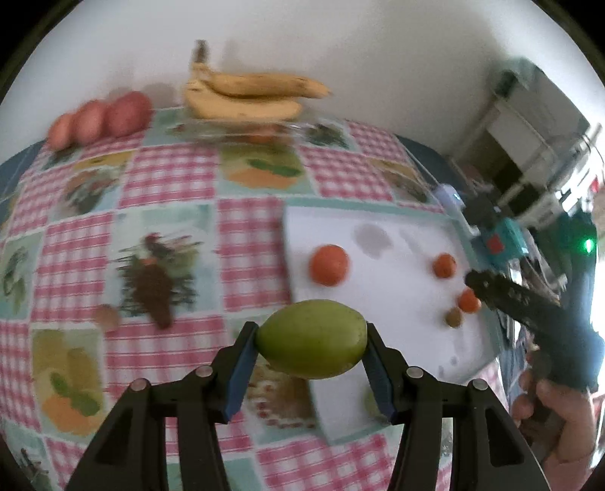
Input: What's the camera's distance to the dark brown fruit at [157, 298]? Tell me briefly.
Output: The depth is 17.5 centimeters.
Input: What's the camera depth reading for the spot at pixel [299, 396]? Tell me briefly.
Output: Around 17.8 centimeters.
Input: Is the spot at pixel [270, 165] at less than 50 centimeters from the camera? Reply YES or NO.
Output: YES
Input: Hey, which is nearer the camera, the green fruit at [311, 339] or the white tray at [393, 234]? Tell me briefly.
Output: The green fruit, it seems.
